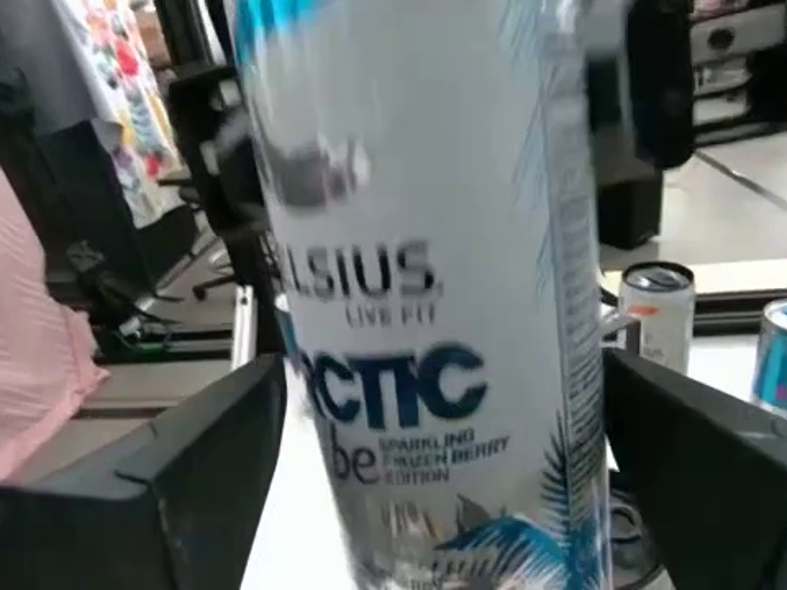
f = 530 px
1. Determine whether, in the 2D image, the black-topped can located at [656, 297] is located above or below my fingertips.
In the 2D image, the black-topped can located at [656, 297] is above the fingertips.
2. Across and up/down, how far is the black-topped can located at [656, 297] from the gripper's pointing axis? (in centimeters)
Move 19.9 cm to the right and 9.6 cm down.
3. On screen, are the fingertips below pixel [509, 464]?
No.
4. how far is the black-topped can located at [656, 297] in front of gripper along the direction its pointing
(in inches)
11.6 in in the pointing direction.
